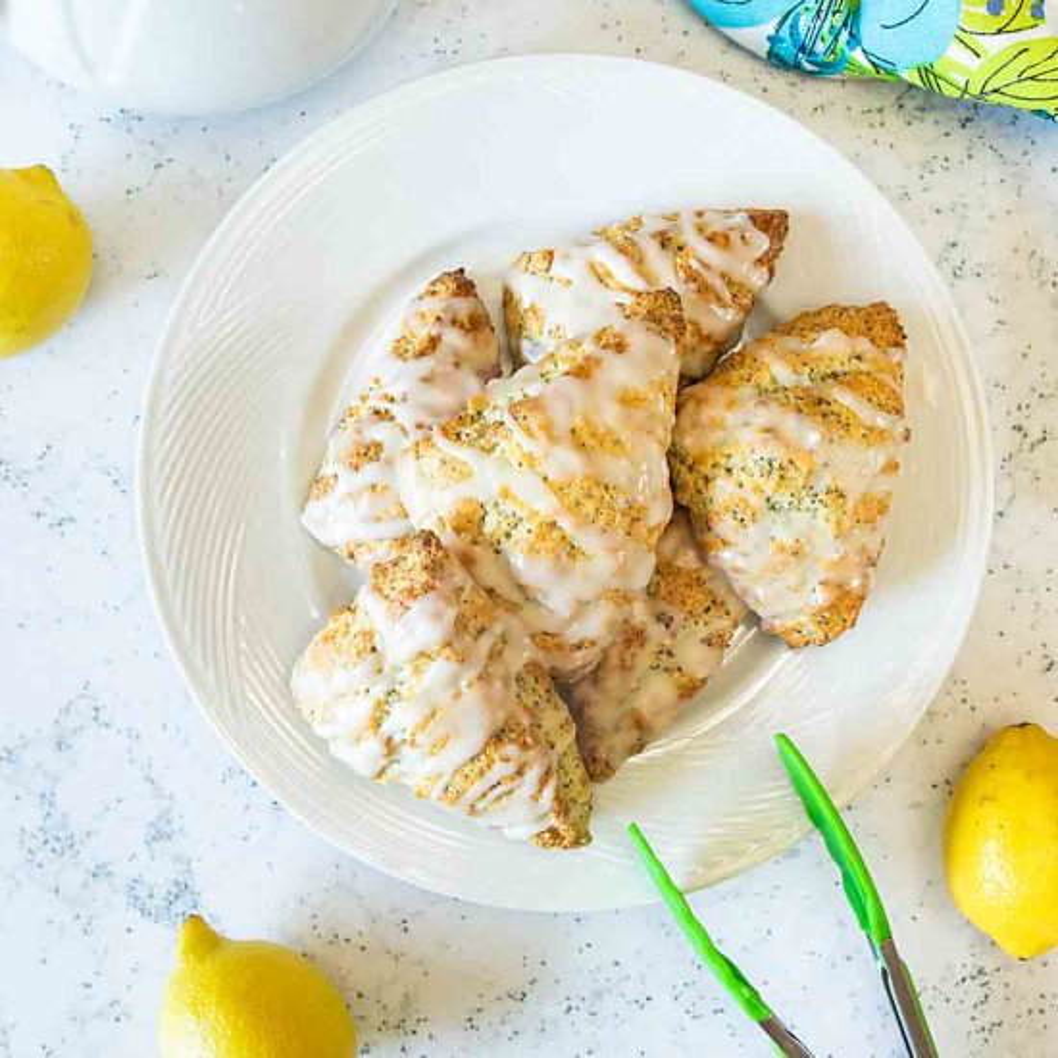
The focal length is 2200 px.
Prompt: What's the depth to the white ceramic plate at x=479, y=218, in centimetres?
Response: 69.8 centimetres

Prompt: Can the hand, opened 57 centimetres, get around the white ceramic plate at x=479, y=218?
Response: yes

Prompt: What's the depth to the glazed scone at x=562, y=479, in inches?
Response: 25.3 inches

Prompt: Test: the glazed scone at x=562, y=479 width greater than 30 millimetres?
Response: yes

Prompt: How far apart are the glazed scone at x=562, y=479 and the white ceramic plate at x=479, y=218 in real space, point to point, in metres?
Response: 0.104 metres

